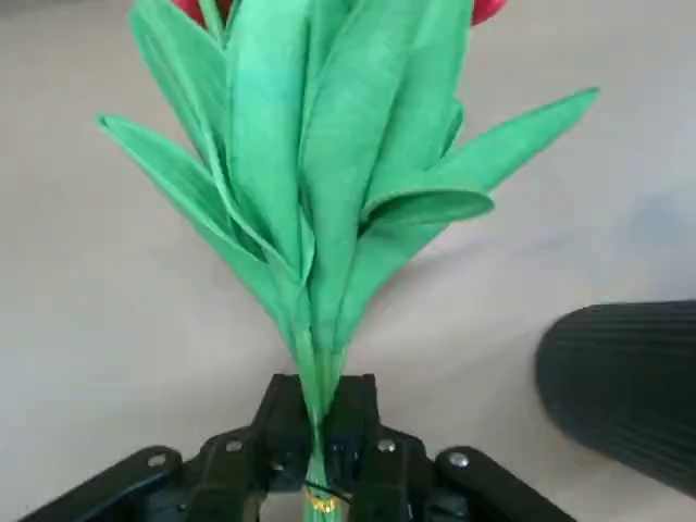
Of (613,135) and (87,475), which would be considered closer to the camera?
(87,475)

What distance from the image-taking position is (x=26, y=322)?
26.6 cm

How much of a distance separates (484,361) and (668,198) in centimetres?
18.2

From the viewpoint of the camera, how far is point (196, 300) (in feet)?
0.899

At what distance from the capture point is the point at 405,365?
10.82 inches

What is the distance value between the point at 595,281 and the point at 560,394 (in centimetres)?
9.1

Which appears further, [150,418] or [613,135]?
[613,135]

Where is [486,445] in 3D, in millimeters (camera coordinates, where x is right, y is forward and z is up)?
(87, 270, -116)

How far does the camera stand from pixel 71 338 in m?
0.266

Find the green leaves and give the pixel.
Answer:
(326, 185)

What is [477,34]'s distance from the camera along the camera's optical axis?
314 millimetres

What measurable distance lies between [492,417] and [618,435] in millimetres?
83

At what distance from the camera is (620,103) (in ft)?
1.021

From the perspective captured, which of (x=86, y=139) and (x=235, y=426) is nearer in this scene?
(x=235, y=426)

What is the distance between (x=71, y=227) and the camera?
10.89 inches

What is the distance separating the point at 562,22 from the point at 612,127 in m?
0.091

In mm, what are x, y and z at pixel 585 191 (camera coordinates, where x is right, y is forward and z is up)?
(168, 299, 53)

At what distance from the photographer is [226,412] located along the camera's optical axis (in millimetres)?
264
